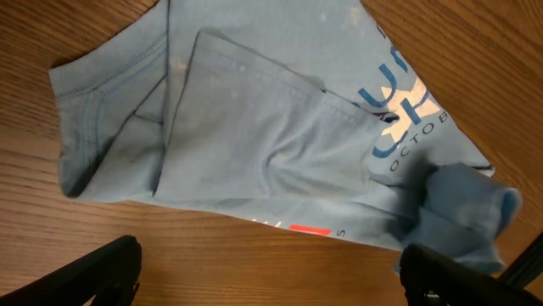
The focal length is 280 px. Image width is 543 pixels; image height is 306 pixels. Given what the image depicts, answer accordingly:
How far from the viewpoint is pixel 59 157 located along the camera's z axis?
184mm

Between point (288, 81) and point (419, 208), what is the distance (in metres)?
0.254

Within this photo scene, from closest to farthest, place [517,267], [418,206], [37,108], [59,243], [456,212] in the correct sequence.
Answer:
[37,108] < [59,243] < [456,212] < [418,206] < [517,267]

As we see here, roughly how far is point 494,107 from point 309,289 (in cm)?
33.4

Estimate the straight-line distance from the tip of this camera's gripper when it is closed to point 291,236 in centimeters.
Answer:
22.5

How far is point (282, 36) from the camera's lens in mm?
202

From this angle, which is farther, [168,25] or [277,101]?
[277,101]

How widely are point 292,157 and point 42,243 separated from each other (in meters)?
0.206

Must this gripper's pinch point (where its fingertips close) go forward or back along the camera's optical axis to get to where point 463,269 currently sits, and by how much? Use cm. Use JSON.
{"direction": "back", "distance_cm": 2.5}

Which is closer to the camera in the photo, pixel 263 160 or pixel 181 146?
pixel 181 146

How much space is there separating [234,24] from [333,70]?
0.284 ft

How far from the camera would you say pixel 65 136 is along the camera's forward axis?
0.178m

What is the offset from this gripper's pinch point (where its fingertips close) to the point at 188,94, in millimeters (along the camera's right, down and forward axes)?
(-56, -74, 94)

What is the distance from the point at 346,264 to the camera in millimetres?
382

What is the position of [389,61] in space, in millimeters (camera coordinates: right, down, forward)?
(97, -76, 226)

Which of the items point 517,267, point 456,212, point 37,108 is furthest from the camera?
point 517,267

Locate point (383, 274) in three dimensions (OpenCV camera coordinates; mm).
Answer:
(179, 194, 438)

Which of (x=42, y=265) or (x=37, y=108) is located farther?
(x=42, y=265)

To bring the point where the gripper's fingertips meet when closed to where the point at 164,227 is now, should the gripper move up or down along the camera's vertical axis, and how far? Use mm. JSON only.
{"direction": "down", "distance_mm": 31}

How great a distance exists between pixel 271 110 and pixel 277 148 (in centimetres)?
3.6

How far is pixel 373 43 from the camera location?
0.698ft

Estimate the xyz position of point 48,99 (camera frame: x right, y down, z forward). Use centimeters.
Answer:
(-13.7, -3.3, 16.7)

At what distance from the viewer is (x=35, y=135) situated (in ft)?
0.567

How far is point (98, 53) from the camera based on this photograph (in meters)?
0.164

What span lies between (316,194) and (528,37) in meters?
0.296

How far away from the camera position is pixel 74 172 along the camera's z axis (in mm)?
188

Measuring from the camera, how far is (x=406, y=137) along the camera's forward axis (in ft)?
0.975
